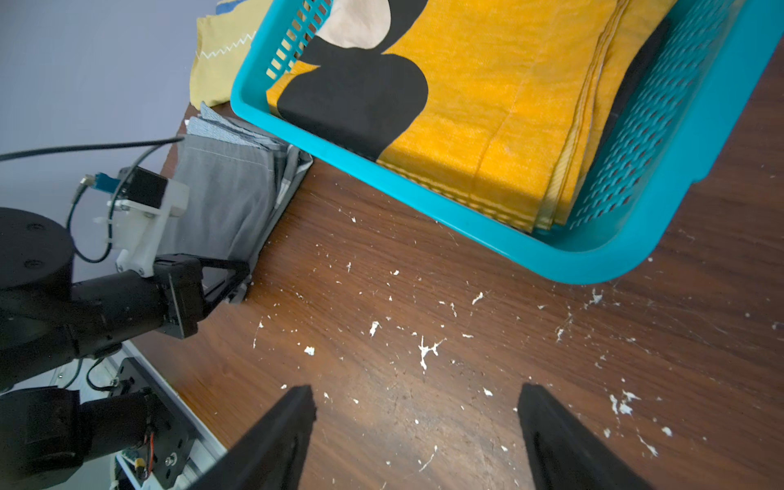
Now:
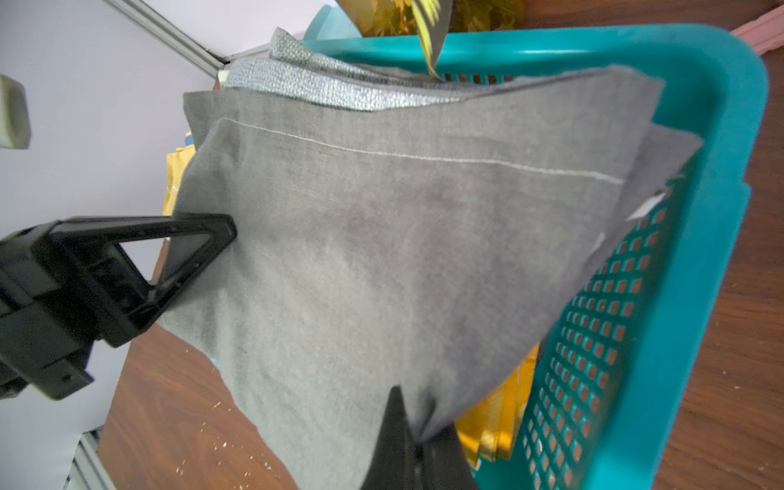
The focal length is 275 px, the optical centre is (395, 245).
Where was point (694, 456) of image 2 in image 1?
[715, 231]
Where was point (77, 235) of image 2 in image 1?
moved
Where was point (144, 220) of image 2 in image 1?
moved
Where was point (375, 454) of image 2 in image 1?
on the gripper
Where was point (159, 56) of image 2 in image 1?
out of view
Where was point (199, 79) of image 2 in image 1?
out of view
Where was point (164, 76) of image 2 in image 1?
out of view
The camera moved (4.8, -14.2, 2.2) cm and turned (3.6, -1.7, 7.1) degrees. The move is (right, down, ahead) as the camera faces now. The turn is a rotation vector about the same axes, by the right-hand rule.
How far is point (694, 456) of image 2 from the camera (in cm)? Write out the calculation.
Match in image 1: (715, 231)
Lens distortion: small, but non-square pixels can throw off triangulation
Depth by eye: about 16.2 cm
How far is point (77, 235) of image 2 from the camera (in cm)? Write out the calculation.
Match in image 1: it moved, so can't triangulate
Depth by eye: about 14.6 cm
